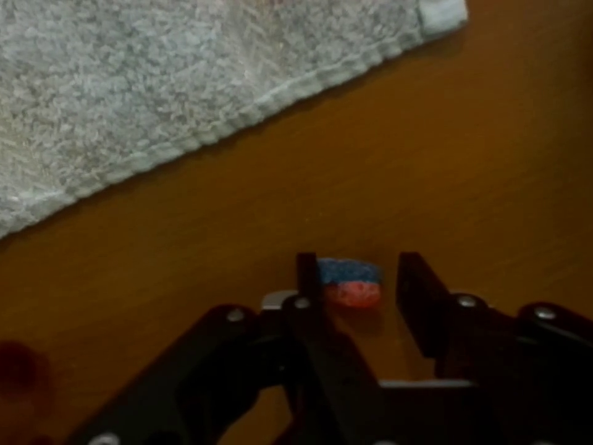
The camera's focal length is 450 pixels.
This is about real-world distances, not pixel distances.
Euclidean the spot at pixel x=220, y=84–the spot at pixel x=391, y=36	5.8 cm
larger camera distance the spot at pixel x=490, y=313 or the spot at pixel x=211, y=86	the spot at pixel x=211, y=86
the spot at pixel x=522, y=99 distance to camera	16.4 cm
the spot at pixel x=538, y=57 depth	15.9 cm
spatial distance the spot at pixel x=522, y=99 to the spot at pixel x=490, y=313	8.3 cm
